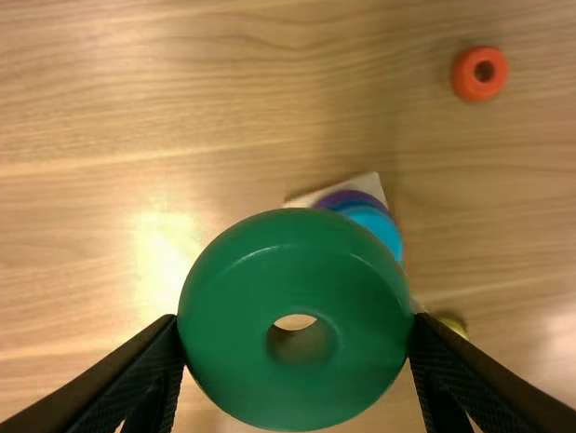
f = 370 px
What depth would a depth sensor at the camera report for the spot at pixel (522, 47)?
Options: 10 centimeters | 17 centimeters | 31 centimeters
31 centimeters
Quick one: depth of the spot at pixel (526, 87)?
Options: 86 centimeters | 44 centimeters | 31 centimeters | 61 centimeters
31 centimeters
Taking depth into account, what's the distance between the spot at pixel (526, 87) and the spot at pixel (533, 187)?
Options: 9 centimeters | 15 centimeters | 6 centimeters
9 centimeters
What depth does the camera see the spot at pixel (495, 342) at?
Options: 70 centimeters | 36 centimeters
36 centimeters
